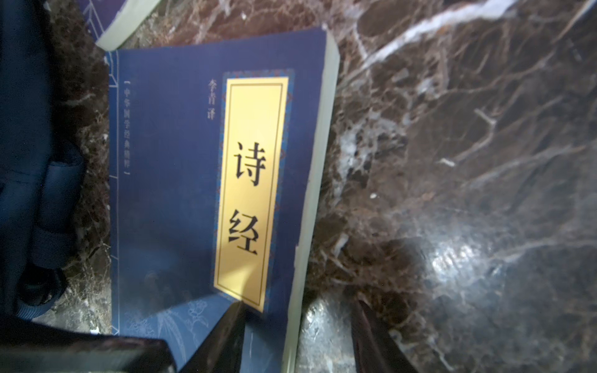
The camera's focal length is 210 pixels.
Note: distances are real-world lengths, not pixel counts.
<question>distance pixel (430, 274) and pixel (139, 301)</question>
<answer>168 millimeters</answer>
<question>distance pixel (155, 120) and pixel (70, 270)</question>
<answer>152 millimeters</answer>
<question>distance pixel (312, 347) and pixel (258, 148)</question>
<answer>95 millimeters</answer>
